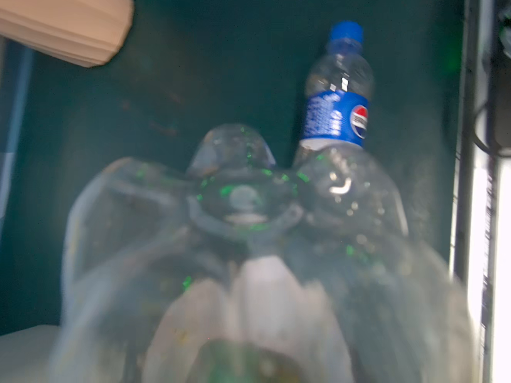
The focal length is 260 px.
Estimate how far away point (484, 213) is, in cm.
22.3
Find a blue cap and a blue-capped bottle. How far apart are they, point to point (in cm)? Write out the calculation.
Blue cap: pixel (348, 29), depth ~ 23.9 cm
Blue-capped bottle: pixel (340, 85), depth ~ 22.8 cm
Offset in the image plane ~ 5.3 cm
Depth offset = 23.9 - 22.8 = 1.1 cm
Straight-line distance = sqrt(offset in the image plane**2 + depth offset**2) = sqrt(5.3**2 + 1.1**2) = 5.4 cm
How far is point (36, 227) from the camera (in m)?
0.463
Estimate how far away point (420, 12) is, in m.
0.259
